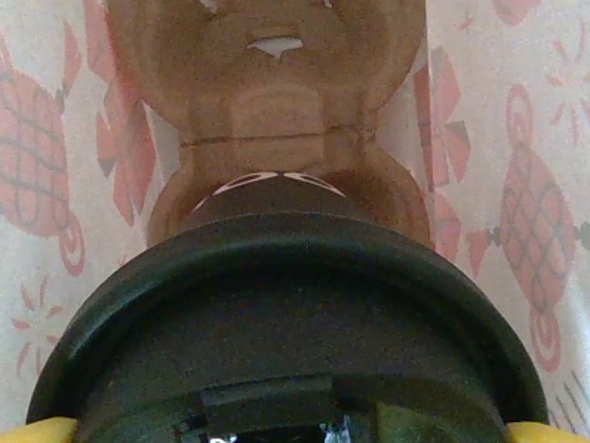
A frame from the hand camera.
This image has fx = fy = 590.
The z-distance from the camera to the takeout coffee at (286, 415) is 7.1 centimeters.
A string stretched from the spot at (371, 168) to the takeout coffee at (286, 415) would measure 15.0 centimeters.
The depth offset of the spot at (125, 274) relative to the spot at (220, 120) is -11.9 centimeters.
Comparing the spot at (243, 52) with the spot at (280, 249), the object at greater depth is the spot at (243, 52).
